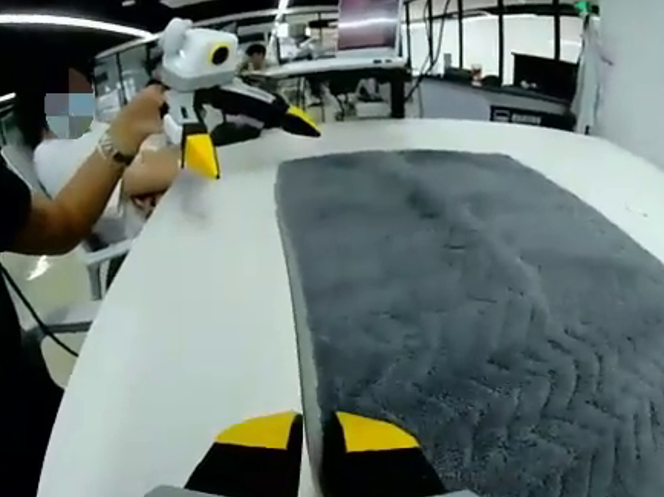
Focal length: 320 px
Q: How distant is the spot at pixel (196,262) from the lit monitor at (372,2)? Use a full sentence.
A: A string stretched from the lit monitor at (372,2) to the spot at pixel (196,262) would measure 660 millimeters.
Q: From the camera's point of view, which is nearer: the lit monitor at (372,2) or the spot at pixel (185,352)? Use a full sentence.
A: Between the lit monitor at (372,2) and the spot at pixel (185,352), the one that comes first in depth is the spot at pixel (185,352).
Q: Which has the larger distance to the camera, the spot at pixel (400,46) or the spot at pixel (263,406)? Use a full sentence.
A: Of the pair the spot at pixel (400,46) and the spot at pixel (263,406), the one farther out is the spot at pixel (400,46).
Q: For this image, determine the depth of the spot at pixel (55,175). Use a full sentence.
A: The distance between the lens and the spot at pixel (55,175) is 537 millimeters.
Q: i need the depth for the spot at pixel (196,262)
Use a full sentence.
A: The distance from the camera to the spot at pixel (196,262) is 224 millimeters.
